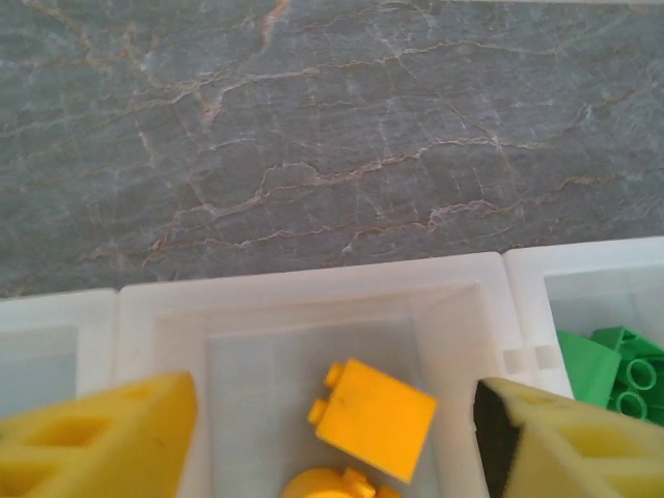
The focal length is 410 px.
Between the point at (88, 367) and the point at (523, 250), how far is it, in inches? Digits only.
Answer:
5.4
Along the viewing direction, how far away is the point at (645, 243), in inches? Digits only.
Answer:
5.4
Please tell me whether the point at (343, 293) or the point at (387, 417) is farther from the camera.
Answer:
point at (387, 417)
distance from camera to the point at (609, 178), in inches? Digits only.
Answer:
9.4
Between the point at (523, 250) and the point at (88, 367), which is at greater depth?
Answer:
point at (523, 250)
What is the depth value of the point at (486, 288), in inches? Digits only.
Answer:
5.1
